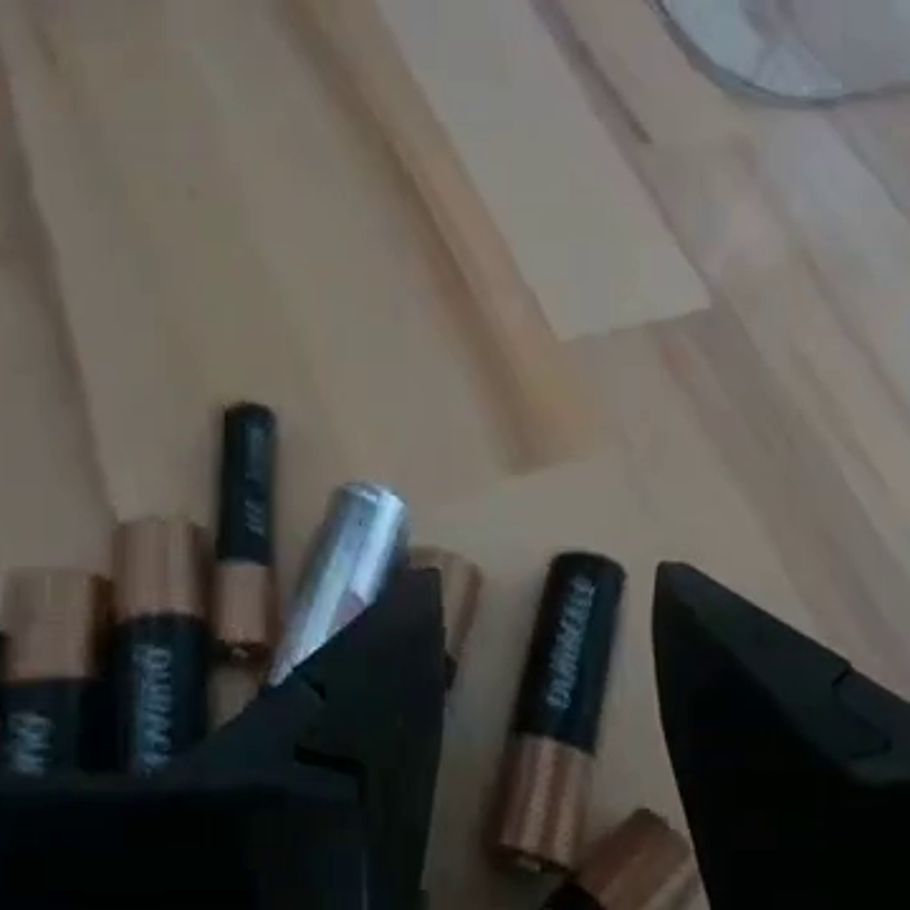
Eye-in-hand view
camera range to the batteries near (185, 643) (centimeters) ... 11.9
shift to point the jaws at the batteries near (185, 643) (centimeters; use signs: + is right and down) ... -4.9, +1.1
